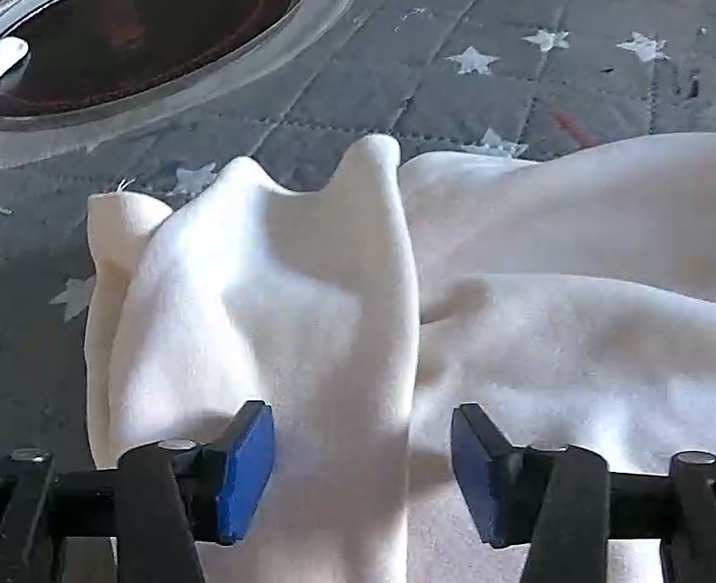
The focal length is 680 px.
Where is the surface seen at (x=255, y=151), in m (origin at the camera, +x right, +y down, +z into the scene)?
(-0.043, -0.059, 0.278)

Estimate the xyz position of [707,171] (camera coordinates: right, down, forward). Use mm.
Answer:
(121, -40, 207)

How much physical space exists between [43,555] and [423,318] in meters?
0.127

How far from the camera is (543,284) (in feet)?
0.609

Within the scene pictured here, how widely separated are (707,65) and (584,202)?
6.23 inches

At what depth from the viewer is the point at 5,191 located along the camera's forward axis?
0.932 feet

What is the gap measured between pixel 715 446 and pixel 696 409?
0.041ft

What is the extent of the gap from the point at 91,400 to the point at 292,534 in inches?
3.11

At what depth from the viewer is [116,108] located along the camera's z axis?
322 mm

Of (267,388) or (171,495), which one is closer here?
(171,495)

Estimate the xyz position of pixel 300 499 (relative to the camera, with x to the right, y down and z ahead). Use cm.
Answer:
(-1.3, 4.8, 14.9)

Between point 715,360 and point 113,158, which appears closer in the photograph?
point 715,360

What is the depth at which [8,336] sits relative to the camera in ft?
0.731

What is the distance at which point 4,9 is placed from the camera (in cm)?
46.4

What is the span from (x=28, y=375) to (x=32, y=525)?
15.5 cm

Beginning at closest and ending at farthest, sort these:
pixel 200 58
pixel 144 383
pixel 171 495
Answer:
pixel 171 495 < pixel 144 383 < pixel 200 58

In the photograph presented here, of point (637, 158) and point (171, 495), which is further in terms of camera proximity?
point (637, 158)

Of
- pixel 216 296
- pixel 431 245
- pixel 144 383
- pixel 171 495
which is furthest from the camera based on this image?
pixel 431 245

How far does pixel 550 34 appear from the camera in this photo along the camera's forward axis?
32.1cm

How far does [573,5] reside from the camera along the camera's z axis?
0.343 m

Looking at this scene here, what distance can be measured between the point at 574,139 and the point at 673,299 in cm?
10.2

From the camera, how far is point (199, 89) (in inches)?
12.65

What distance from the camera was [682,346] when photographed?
6.95 inches
